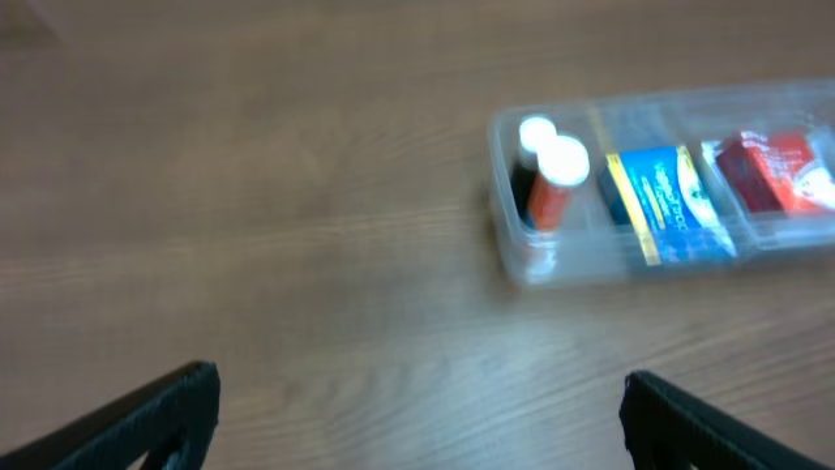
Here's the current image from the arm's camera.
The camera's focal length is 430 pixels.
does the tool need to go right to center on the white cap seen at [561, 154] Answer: Yes
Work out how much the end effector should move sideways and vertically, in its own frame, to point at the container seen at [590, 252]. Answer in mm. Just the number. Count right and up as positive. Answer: [+130, -80]
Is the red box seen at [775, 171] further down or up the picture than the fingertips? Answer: Up
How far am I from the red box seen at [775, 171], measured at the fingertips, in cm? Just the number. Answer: 40.3
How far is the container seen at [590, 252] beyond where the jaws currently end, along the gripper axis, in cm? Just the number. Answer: 21.2
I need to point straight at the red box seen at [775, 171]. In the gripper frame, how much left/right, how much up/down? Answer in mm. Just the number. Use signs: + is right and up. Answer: [+298, -34]
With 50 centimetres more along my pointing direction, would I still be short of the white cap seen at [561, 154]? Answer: No
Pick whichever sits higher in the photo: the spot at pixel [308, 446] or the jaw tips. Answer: The jaw tips
